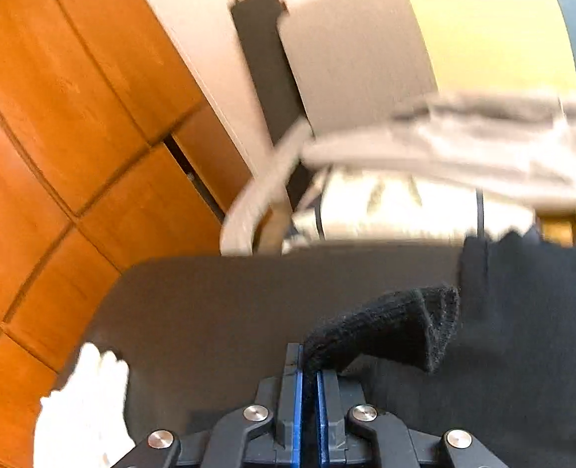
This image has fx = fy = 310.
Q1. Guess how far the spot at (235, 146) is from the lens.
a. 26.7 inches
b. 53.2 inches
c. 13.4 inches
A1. b

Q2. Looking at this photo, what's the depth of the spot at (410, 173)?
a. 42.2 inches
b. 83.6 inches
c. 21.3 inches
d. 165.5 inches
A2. c

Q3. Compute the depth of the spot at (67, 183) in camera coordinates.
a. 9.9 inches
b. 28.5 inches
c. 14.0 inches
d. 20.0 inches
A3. b

